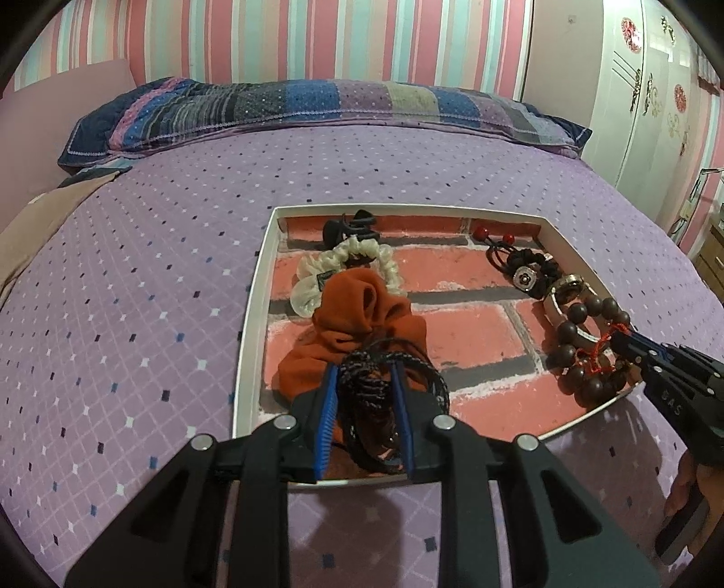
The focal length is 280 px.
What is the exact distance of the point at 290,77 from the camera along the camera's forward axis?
1045mm

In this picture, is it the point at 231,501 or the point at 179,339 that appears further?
the point at 179,339

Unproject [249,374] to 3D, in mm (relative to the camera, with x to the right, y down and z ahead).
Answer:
(-65, 44, 145)

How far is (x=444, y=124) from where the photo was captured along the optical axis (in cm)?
75.9

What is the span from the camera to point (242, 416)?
123mm

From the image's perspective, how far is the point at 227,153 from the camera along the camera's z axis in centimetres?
53.0

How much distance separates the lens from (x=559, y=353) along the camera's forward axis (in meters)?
0.178

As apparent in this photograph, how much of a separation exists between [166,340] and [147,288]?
0.278 ft

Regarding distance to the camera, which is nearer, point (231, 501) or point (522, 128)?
point (231, 501)

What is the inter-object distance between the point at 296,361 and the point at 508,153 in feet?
2.804

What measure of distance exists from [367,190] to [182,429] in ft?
1.143

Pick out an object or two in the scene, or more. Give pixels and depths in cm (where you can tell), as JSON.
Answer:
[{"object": "orange scrunchie", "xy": [358, 317], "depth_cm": 15.2}, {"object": "purple bedspread", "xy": [136, 281], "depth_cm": 22.5}, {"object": "small black hair tie", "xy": [349, 226]}, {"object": "striped pillow", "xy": [317, 104], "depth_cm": 68.0}, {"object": "cream scrunchie", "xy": [340, 261], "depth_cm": 21.6}, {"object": "white tray", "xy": [256, 290], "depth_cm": 18.5}]

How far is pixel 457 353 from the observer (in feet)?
0.624

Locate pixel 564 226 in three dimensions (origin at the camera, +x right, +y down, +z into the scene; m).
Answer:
(0.333, -0.117, 0.363)

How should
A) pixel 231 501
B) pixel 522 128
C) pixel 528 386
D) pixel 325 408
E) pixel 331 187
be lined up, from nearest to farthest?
pixel 325 408
pixel 231 501
pixel 528 386
pixel 331 187
pixel 522 128

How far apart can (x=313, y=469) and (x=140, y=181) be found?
669 millimetres

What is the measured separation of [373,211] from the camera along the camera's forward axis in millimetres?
274

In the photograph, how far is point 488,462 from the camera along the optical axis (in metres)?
0.060
